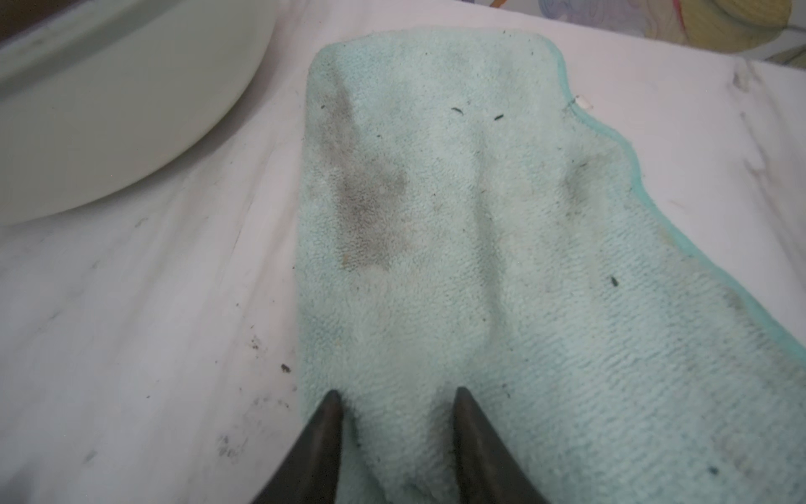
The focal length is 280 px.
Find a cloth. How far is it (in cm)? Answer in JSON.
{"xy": [496, 268], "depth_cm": 11.1}
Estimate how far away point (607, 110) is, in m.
0.155
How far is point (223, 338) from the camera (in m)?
0.123
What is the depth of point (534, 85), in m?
0.149
